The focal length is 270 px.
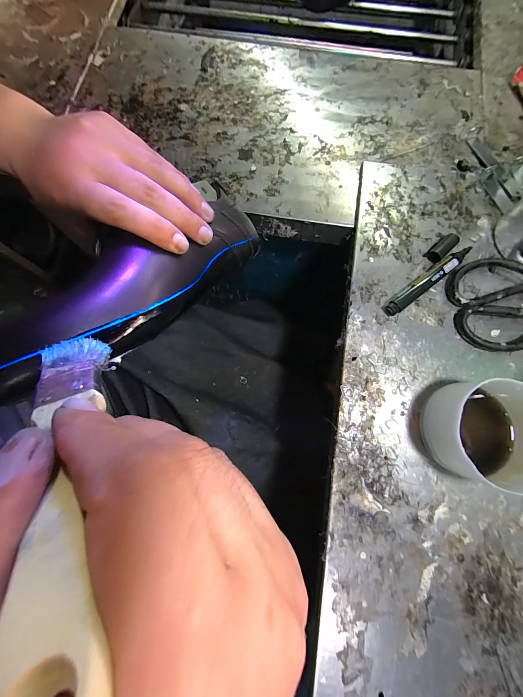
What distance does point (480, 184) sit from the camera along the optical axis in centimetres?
34.6

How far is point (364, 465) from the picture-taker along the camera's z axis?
0.281 meters

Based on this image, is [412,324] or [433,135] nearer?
[412,324]

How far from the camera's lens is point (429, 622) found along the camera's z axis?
25.5 centimetres

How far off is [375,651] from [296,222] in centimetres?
45.3

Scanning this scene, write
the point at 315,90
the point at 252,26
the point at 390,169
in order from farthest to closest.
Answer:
the point at 252,26, the point at 315,90, the point at 390,169

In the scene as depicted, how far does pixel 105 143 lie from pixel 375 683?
483 millimetres

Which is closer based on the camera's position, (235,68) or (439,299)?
(439,299)

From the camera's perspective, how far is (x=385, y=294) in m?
0.317

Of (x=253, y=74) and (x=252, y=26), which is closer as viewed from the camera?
(x=253, y=74)

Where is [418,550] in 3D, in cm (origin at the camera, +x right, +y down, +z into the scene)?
(15.2, 19.5, 26.6)

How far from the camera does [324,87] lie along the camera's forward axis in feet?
1.271

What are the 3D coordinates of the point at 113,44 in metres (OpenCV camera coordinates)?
(-0.232, -0.476, 0.417)

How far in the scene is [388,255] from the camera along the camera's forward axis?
327 millimetres

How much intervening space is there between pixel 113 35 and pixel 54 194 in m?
0.471

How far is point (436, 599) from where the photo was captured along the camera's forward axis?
25.7 centimetres

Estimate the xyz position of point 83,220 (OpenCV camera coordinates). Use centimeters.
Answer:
(-13.3, -9.6, 20.0)

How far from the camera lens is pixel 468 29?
0.466 m

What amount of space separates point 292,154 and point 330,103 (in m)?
0.105

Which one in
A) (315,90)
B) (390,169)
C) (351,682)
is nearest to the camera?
(351,682)

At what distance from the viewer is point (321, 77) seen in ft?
1.292

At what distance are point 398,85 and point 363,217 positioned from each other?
24.1 cm

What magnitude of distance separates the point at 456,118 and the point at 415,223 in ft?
0.644
